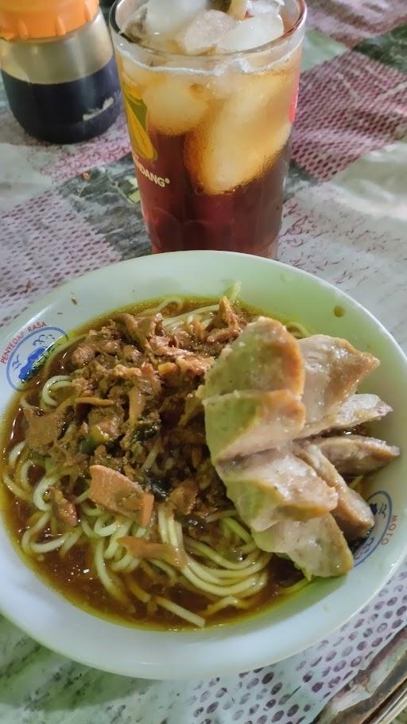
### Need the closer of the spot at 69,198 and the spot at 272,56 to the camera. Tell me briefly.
The spot at 272,56, I think.

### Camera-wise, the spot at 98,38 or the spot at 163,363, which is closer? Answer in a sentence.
The spot at 163,363 is closer.

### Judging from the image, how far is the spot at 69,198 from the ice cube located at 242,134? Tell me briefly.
Around 14.9 cm.

